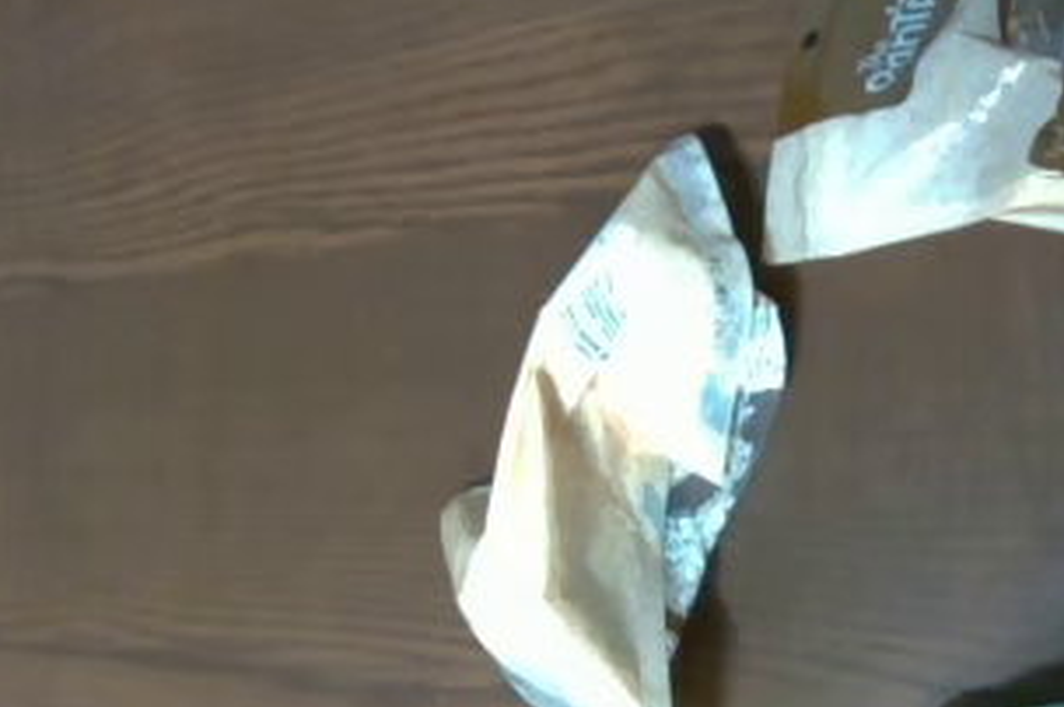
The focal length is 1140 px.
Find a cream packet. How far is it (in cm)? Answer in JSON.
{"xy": [645, 393], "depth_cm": 39.0}
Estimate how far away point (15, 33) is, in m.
0.61
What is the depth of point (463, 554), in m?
0.41
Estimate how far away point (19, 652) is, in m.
0.59
